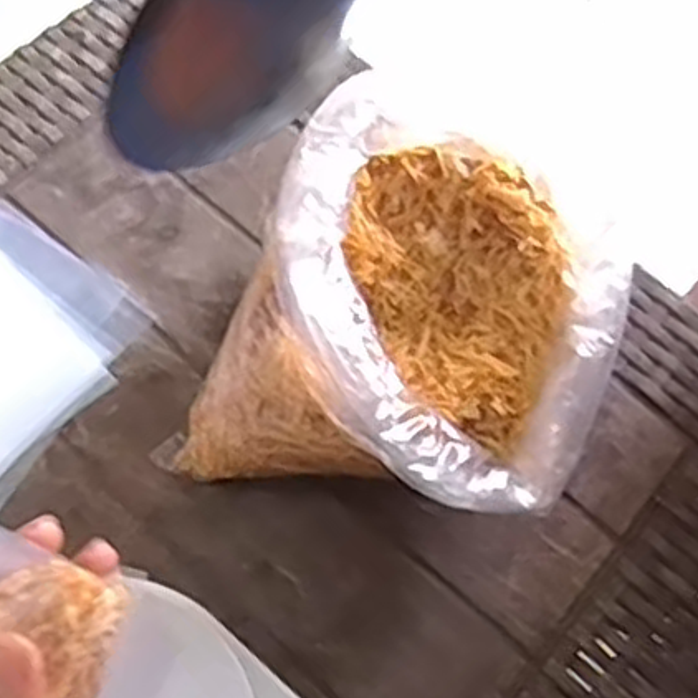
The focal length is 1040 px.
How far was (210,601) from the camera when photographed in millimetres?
429

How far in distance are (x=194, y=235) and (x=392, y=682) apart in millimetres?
222

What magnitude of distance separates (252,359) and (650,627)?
0.20 meters

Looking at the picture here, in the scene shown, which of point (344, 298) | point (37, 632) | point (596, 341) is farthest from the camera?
point (596, 341)

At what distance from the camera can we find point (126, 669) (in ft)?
1.23

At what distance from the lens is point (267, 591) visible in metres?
0.43

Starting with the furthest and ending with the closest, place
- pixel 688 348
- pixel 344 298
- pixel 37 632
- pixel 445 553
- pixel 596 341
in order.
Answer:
pixel 688 348
pixel 445 553
pixel 596 341
pixel 344 298
pixel 37 632

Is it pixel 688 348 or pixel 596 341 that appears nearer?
pixel 596 341

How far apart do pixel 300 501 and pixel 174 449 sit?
0.195ft

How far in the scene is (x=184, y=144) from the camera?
202mm

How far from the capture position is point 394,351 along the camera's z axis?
42.5 cm

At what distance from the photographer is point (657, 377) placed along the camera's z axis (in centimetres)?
49.5

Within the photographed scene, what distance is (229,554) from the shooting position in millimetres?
436

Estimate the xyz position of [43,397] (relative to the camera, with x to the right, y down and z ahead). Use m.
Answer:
(-0.135, 0.022, 0.449)

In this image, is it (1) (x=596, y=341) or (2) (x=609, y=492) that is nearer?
(1) (x=596, y=341)

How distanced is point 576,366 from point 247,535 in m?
0.15

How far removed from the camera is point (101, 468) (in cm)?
44.5

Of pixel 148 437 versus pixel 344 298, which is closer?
pixel 344 298

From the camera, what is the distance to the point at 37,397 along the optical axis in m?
0.45

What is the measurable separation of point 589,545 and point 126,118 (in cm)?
32.1

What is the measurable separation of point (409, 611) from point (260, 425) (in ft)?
0.33

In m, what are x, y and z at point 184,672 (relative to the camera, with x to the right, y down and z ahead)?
(-0.061, 0.120, 0.381)

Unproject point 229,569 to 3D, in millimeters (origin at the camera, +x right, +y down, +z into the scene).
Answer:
(-51, 93, 434)
